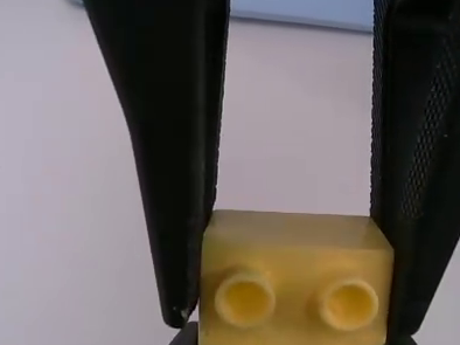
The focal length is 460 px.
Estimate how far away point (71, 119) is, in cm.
37.9
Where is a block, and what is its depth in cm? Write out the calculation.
Pixel: (292, 298)
Endpoints: (199, 331), (384, 340)
Size in the image = sqrt((384 - 199)^2 + (340 - 331)^2) = 185 px
Real size: about 3.2 cm
Depth = focal length * real size / size in the image = 460 * 3.2 / 185 = 8.0 cm
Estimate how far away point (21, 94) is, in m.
0.39
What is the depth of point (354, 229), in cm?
8.3
